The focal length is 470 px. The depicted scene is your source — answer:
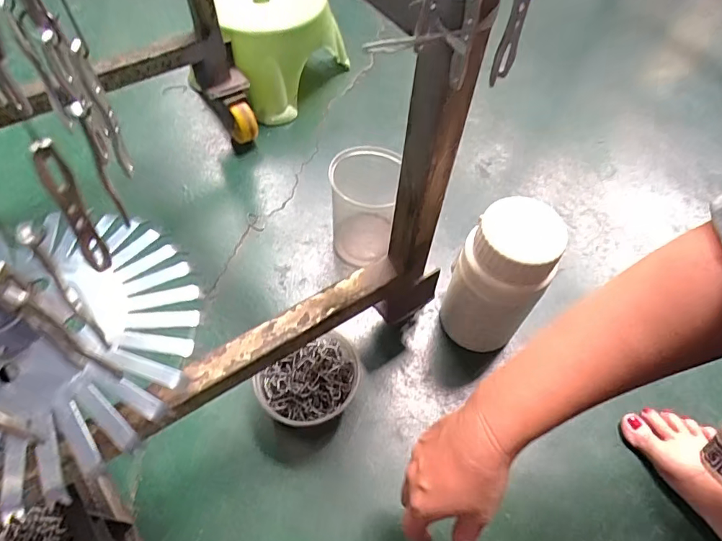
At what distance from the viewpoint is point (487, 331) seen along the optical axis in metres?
0.562

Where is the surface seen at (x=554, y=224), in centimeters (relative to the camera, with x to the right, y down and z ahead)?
(18.9, -4.5, 46.0)

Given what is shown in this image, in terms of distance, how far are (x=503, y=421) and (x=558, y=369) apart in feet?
0.164

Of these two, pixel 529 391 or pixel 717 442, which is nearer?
pixel 529 391

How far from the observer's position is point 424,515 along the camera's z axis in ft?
1.119

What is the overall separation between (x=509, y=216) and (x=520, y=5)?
0.260m

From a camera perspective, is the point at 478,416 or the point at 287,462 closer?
the point at 478,416

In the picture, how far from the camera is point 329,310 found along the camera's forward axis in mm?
433

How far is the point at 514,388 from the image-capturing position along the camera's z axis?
1.048 feet

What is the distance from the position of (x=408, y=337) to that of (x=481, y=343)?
0.093 meters

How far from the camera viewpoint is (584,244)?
0.701 metres

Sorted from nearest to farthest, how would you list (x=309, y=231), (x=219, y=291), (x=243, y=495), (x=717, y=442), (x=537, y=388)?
1. (x=537, y=388)
2. (x=717, y=442)
3. (x=243, y=495)
4. (x=219, y=291)
5. (x=309, y=231)

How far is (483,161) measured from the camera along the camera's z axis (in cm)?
79.4

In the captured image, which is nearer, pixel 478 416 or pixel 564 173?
pixel 478 416

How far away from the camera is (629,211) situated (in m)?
0.738

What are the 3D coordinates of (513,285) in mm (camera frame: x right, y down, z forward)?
(152, 15, 468)

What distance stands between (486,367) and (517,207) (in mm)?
229

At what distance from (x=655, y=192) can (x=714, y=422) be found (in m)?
0.376

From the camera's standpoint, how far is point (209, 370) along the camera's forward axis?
1.310 ft

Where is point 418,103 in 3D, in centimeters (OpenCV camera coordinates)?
(3.7, -10.8, 30.3)

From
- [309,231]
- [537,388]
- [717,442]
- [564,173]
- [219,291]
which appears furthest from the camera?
[564,173]

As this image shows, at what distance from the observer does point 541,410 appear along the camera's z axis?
0.305 metres

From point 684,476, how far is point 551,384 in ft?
1.121
